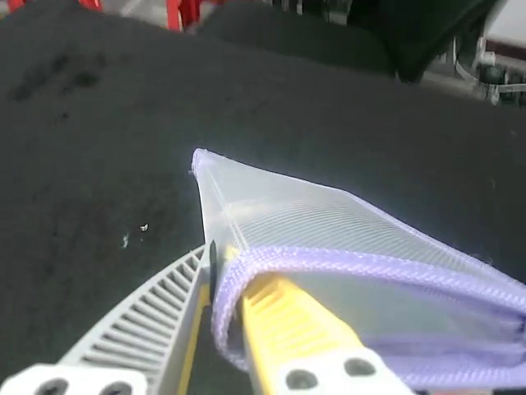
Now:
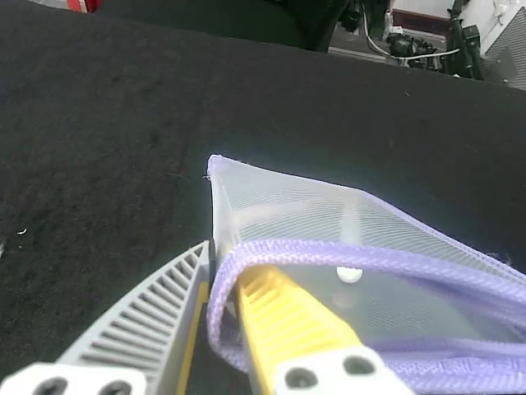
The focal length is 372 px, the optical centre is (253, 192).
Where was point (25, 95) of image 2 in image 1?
[149, 106]
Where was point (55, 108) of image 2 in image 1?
[174, 120]
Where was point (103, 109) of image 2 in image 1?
[214, 124]
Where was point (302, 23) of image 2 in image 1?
[390, 47]
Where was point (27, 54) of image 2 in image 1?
[152, 70]
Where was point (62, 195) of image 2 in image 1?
[177, 198]
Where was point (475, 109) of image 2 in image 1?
out of view
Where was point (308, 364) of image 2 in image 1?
on the gripper
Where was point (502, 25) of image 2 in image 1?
out of view
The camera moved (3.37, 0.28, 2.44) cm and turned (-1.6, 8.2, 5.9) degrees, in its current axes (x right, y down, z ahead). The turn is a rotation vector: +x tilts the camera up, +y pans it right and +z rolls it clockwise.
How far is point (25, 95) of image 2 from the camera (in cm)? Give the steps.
In image 1: (149, 106)
Lens distortion: small
Corrected for the turn = (149, 106) rotated by (1.6, -8.2, -5.9) degrees = (78, 105)
Shift in x = 78 − 25 = 53 px
Pixels from centre = 78 − 253 = -175 px
Depth = (focal length × move right − pixels from centre × move ahead) ÷ shift = (372 × 3.37 − (-175) × 2.44) ÷ 53 = (1253.64 − (-427)) ÷ 53 = 1680.64 ÷ 53 = 31.7 cm
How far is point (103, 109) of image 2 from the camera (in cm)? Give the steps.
In image 1: (214, 124)
Lens distortion: small
Corrected for the turn = (214, 124) rotated by (1.6, -8.2, -5.9) degrees = (151, 119)
Shift in x = 151 − 103 = 48 px
Pixels from centre = 151 − 253 = -102 px
Depth = (focal length × move right − pixels from centre × move ahead) ÷ shift = (372 × 3.37 − (-102) × 2.44) ÷ 48 = (1253.64 − (-248.88)) ÷ 48 = 1502.52 ÷ 48 = 31.3 cm
